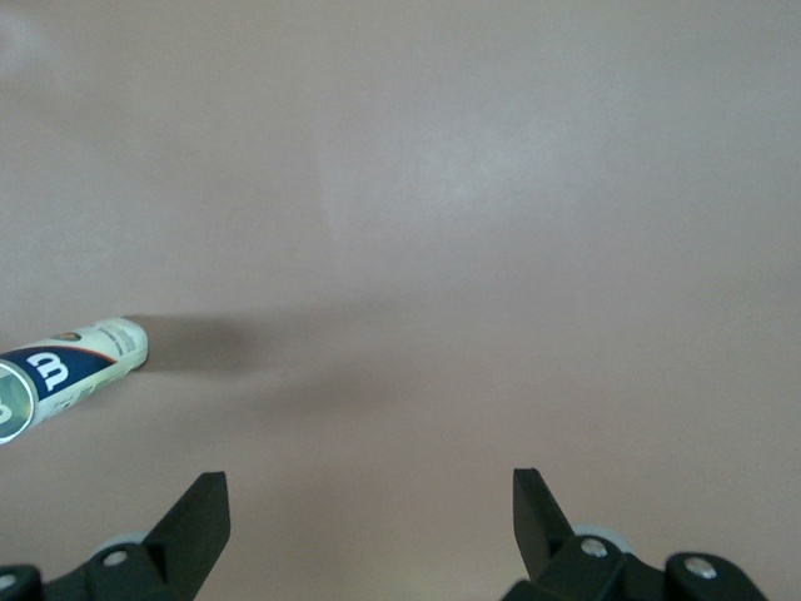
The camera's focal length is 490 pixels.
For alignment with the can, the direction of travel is left.
